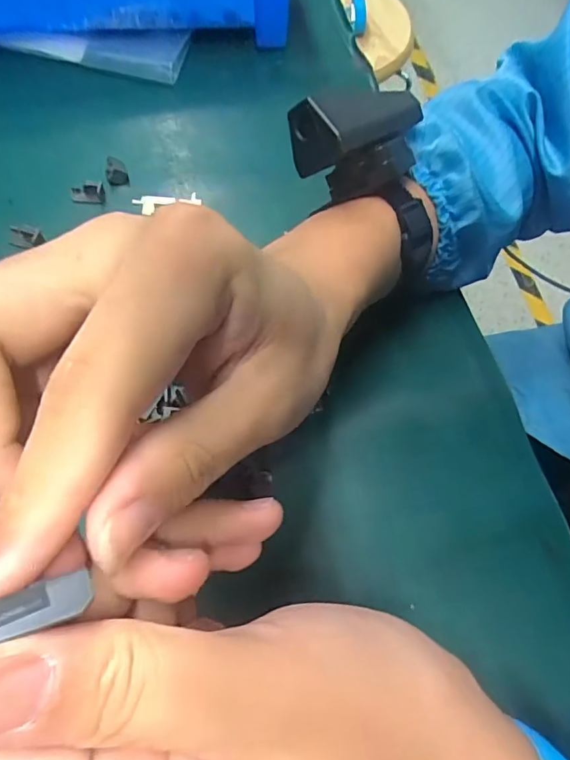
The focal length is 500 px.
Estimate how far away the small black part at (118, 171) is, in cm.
33.1
